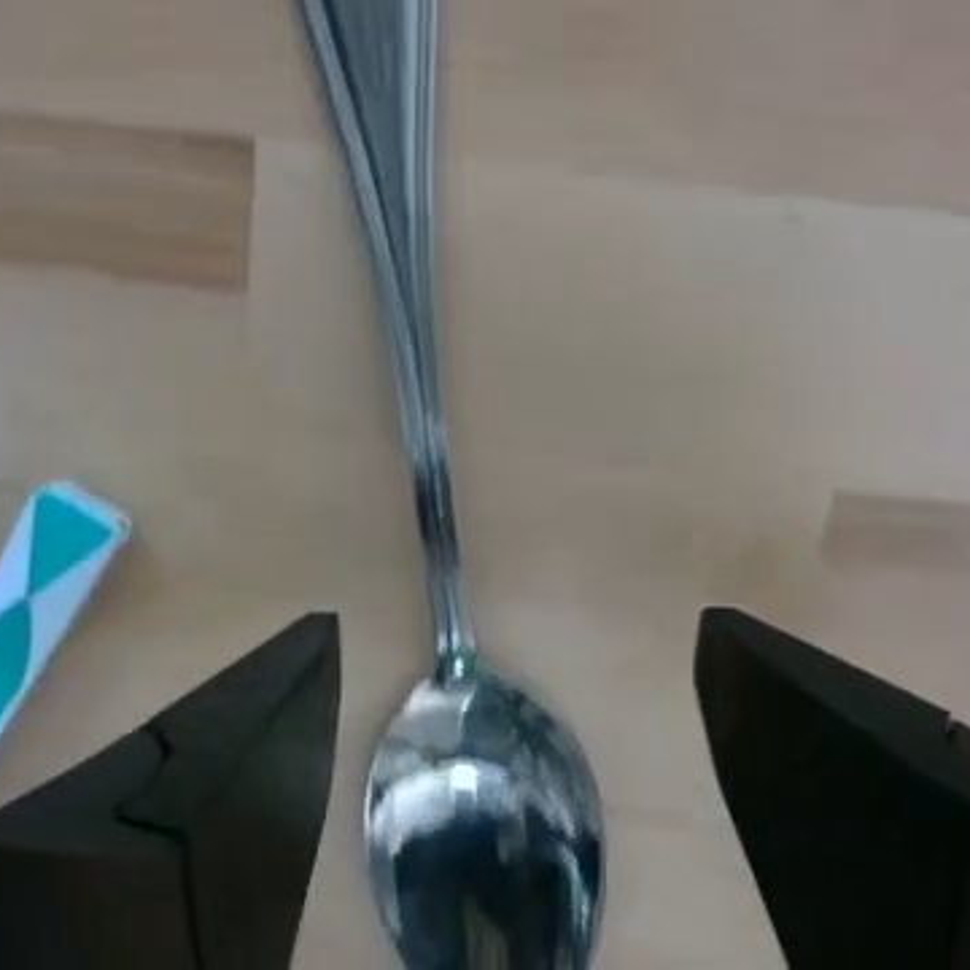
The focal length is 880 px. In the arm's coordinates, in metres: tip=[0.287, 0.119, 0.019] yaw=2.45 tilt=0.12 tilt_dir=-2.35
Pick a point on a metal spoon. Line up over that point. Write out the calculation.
Metal spoon: at (478, 806)
Spot straight below the gripper: (502, 563)
Offset right in the image ≈ -0.004 m
Offset up in the image ≈ -0.037 m
Image right, in the arm's axes = (cos(yaw), sin(yaw)) = (cos(2.45), sin(2.45)) = (-0.770, 0.638)
Image up, in the arm's axes = (-sin(yaw), cos(yaw)) = (-0.638, -0.770)
Move = offset right × image right + offset up × image up = -0.004 × (-0.770, 0.638) + (-0.037) × (-0.638, -0.770) = (0.027, 0.026) m
Goal = tip + move = (0.287, 0.119) + (0.027, 0.026) = (0.314, 0.145) m
Length of the move = √(0.027² + 0.026²) = 0.037 m
Lined up before moving (within 0.02 m)? 0.037 ≥ 0.02, so no
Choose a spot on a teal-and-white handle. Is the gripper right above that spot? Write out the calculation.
Teal-and-white handle: at (4, 648)
Spot straight below the gripper: (502, 563)
Offset right in the image ≈ -0.078 m
Offset up in the image ≈ -0.010 m
Image right, in the arm's axes = (cos(yaw), sin(yaw)) = (cos(2.45), sin(2.45)) = (-0.770, 0.638)
Image up, in the arm's axes = (-sin(yaw), cos(yaw)) = (-0.638, -0.770)
Move = offset right × image right + offset up × image up = -0.078 × (-0.770, 0.638) + (-0.010) × (-0.638, -0.770) = (0.066, -0.042) m
Goal = tip + move = (0.287, 0.119) + (0.066, -0.042) = (0.353, 0.077) m
Length of the move = √(0.066² + (-0.042)²) = 0.078 m
Lined up (within 0.02 m)? 0.078 ≥ 0.02, so no
